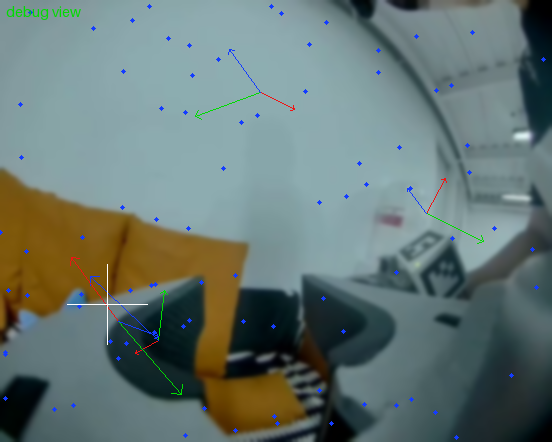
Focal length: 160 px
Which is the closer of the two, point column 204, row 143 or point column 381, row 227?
point column 204, row 143

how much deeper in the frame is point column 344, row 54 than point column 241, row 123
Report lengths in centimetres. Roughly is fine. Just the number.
17

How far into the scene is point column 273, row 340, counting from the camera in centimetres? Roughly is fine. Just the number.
63

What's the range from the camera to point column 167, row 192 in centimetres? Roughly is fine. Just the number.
47

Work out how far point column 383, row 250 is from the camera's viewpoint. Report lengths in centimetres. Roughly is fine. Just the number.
86

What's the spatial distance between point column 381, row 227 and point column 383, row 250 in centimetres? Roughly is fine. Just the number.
13

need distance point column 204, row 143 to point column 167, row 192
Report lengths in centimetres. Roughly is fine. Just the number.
22

